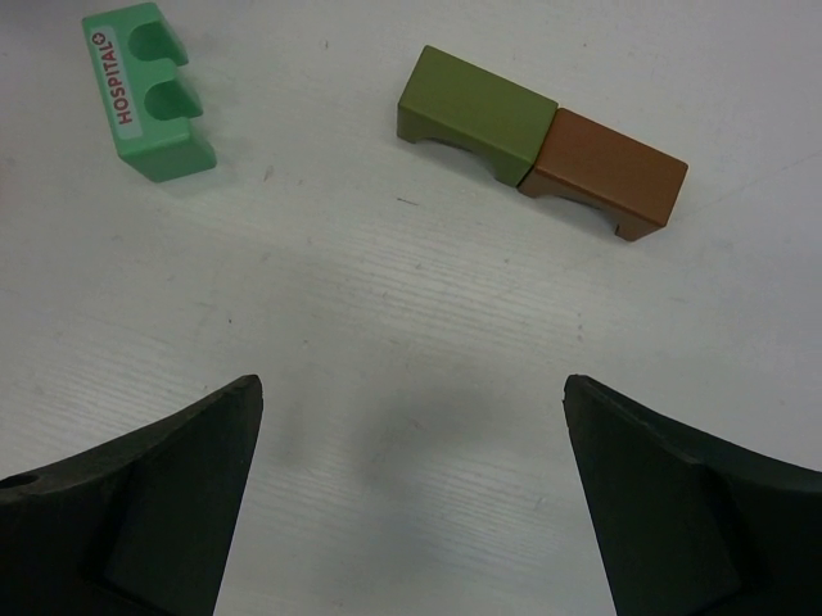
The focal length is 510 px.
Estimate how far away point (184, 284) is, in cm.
21.5
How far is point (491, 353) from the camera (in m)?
0.221
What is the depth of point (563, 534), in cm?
21.7
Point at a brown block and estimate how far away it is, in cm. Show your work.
Position in the image: (592, 166)
Endpoints: (541, 149), (672, 208)
Span in pixels = sqrt((672 - 541)^2 + (208 - 149)^2) = 144 px
Real span ≈ 5.8 cm
Depth = focal length * real span / span in pixels = 510 * 5.8 / 144 = 20.5 cm
